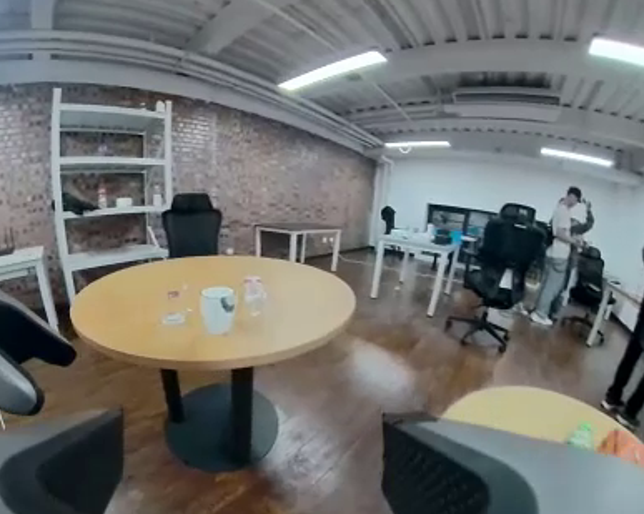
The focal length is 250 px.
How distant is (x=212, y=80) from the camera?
2476 mm

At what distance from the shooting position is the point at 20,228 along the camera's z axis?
1.26 meters

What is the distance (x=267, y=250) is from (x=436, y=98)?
141.86 inches

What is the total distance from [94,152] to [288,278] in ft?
8.15

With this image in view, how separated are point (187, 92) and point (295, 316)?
3165 mm

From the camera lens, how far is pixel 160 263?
3.538 feet

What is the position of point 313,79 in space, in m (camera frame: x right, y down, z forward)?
(0.001, -1.852, 2.420)

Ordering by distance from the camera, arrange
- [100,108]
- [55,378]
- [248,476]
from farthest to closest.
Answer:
1. [100,108]
2. [55,378]
3. [248,476]

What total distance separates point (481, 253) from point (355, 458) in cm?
194.2

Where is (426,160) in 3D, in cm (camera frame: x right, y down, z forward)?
(244.4, -219.9, 576.1)

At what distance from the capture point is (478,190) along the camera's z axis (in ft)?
16.98

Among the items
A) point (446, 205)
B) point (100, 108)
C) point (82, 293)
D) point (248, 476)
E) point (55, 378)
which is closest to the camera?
point (82, 293)

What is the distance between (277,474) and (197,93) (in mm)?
3653

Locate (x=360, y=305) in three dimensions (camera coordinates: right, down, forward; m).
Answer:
(0.437, 0.530, 2.841)

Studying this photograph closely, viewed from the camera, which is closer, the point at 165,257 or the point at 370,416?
the point at 370,416

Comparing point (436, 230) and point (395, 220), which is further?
point (395, 220)

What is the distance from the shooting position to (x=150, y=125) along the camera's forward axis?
1977mm

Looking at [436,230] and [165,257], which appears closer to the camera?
[165,257]

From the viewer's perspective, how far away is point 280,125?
3.83 metres

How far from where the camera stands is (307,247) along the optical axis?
190.49 inches

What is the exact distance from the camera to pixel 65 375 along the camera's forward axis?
0.94 m

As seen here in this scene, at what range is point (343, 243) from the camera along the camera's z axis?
5.93 metres

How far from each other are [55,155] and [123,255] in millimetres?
997
